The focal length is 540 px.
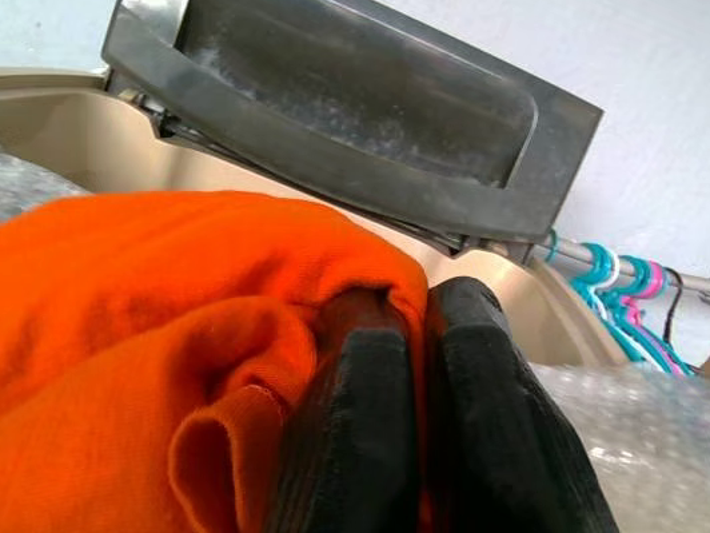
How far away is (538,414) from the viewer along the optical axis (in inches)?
2.38

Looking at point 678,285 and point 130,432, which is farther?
point 678,285

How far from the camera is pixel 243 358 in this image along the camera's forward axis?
0.273ft

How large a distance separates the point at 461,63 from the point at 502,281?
196mm

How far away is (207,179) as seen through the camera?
47.6 centimetres

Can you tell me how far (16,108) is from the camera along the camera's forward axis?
0.368m

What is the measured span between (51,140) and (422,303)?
416 millimetres

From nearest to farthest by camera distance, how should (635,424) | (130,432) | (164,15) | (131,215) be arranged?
(130,432)
(131,215)
(635,424)
(164,15)

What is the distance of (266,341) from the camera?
0.276ft

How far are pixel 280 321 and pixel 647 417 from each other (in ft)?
0.725

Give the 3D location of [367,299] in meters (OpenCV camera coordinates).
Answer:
(0.002, 0.005, 0.084)

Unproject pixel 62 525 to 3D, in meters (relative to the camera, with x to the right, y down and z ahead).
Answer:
(-0.038, 0.033, 0.070)

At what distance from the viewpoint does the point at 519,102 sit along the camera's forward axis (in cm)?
48.0

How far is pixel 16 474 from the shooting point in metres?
0.072

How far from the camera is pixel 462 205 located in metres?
0.488

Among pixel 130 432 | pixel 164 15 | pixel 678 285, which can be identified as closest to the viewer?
pixel 130 432

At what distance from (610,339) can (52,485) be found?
1.254ft

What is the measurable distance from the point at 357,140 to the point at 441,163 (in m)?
0.080

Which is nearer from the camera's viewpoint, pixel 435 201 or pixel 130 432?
pixel 130 432

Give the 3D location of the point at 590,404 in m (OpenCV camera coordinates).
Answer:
(0.102, 0.060, 0.233)

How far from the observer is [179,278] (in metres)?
0.093

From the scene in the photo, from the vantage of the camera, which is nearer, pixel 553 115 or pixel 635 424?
pixel 635 424

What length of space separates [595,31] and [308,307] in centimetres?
71.3
